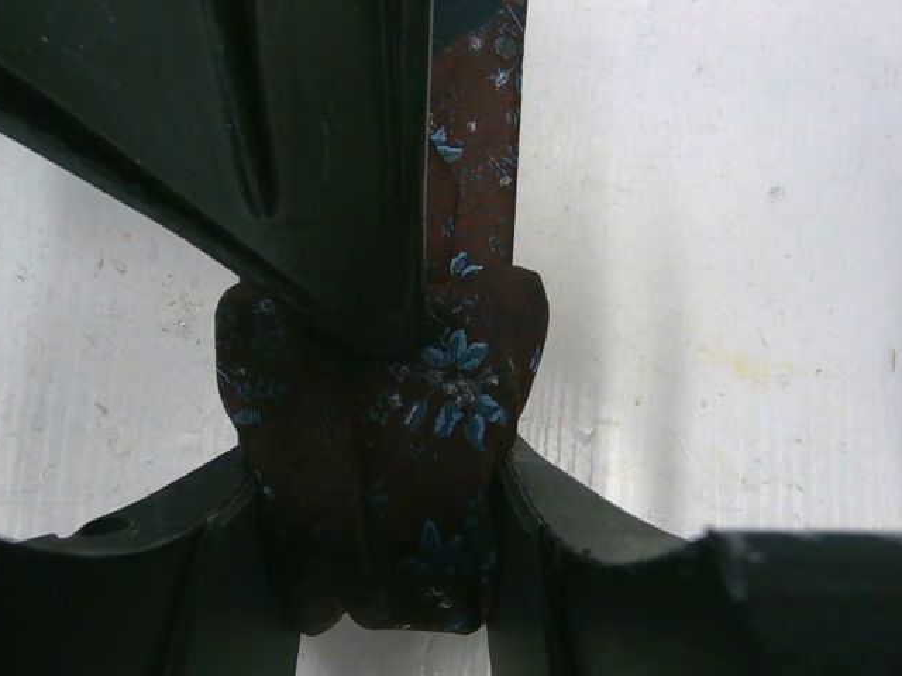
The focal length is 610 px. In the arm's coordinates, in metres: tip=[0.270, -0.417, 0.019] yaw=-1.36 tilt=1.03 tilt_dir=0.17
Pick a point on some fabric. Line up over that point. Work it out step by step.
Fabric: pixel (374, 437)
Going straight down, the gripper lands at: (397, 414)
Error right in the image ~ -0.005 m
Error up in the image ~ -0.006 m
Image right, in the arm's axes = (cos(yaw), sin(yaw)) = (cos(-1.36), sin(-1.36)) = (0.209, -0.978)
Image up, in the arm's axes = (-sin(yaw), cos(yaw)) = (0.978, 0.209)
Move = error right * image right + error up * image up = -0.005 * (0.209, -0.978) + (-0.006) * (0.978, 0.209) = (-0.007, 0.004) m
Target = tip + move = (0.270, -0.417) + (-0.007, 0.004) = (0.263, -0.413) m
Length of the move = sqrt((-0.007)**2 + 0.004**2) = 0.008 m
Already lined up (within 0.02 m)? 0.008 < 0.02, so yes
